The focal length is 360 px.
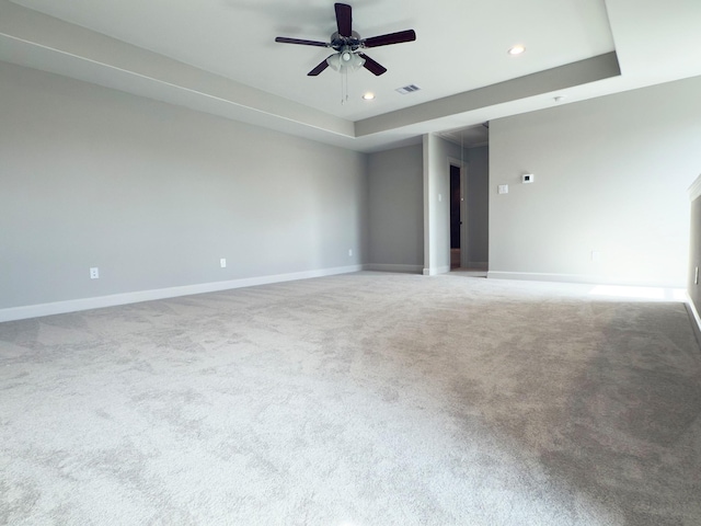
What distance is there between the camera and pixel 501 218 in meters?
5.62

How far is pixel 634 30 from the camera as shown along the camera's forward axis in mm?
3123

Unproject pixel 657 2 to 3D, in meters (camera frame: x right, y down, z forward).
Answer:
(2.34, -1.98, 2.76)

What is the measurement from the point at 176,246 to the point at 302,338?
9.48 ft

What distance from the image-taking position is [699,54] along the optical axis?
3586 millimetres

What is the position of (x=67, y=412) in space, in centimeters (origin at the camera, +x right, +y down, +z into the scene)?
(-121, 64, 155)

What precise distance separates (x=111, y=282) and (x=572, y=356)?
4.44 metres

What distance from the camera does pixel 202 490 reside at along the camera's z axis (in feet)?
3.45

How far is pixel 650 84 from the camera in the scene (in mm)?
4344

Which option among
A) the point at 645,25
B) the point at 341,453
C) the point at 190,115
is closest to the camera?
the point at 341,453

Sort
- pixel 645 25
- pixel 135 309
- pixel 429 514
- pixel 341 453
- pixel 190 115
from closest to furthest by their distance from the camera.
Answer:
pixel 429 514, pixel 341 453, pixel 645 25, pixel 135 309, pixel 190 115

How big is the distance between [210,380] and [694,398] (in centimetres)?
222

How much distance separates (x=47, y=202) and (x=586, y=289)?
600cm

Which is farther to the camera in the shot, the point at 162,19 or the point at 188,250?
the point at 188,250

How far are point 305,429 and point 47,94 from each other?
4.27 metres

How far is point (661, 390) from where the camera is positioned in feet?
5.39

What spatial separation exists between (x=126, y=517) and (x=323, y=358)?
1283 millimetres

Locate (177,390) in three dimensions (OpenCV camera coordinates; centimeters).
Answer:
(-83, 62, 175)

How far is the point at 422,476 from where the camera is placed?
110cm

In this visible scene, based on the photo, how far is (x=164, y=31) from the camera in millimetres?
3381

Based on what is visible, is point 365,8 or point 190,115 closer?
point 365,8

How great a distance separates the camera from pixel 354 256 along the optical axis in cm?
742
